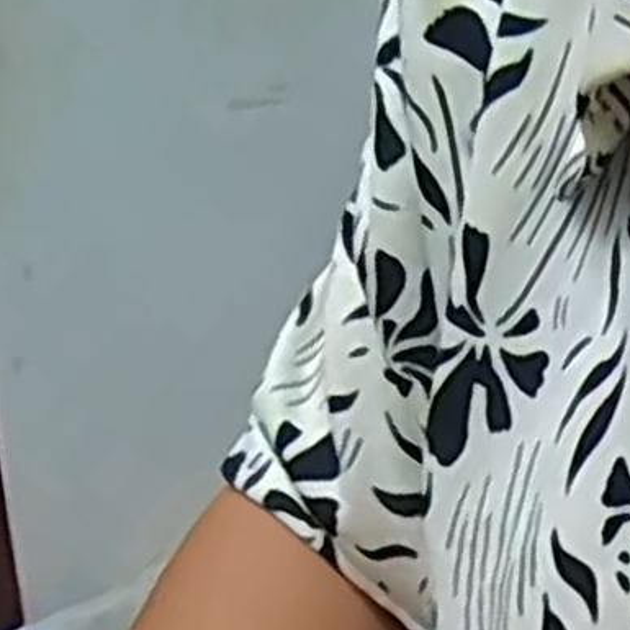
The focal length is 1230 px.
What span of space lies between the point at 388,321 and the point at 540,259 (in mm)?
46

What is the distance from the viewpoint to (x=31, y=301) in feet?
5.221

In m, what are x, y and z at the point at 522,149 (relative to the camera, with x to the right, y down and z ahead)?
(0.037, -0.030, 0.221)

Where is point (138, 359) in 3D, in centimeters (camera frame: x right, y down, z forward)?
(-23.6, 6.2, 172.1)

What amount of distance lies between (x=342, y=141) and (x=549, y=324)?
176.8 centimetres

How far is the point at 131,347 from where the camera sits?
1.712 metres

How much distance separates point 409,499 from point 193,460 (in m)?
1.508

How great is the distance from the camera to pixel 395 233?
0.253 meters

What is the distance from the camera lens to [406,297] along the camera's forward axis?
255 mm

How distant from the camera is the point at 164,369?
175.7 cm

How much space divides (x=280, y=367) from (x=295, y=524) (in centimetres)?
4.0

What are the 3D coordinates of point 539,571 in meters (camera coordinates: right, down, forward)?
(0.037, 0.043, 0.200)

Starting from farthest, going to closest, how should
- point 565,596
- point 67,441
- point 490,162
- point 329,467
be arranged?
point 67,441, point 329,467, point 490,162, point 565,596

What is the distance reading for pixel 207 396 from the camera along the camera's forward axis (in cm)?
181.0

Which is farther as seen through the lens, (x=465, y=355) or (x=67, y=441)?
(x=67, y=441)

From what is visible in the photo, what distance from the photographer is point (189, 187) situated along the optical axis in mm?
1766

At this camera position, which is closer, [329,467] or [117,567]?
[329,467]

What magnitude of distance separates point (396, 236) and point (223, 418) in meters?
1.583

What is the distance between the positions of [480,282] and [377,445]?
0.239 ft

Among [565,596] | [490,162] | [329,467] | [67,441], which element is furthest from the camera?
[67,441]

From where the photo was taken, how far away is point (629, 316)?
0.196 metres

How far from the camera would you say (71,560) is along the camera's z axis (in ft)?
5.392
